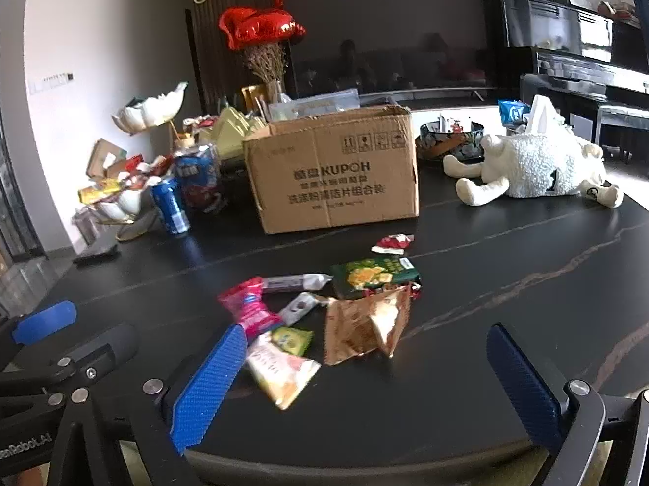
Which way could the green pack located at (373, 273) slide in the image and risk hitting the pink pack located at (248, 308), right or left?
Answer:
left
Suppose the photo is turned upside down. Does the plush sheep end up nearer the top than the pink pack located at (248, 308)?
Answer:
no
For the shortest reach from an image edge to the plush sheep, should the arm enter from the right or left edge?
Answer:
right
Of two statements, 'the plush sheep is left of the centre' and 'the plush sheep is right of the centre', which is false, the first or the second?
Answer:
the first
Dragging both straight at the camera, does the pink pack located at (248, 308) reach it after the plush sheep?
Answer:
no
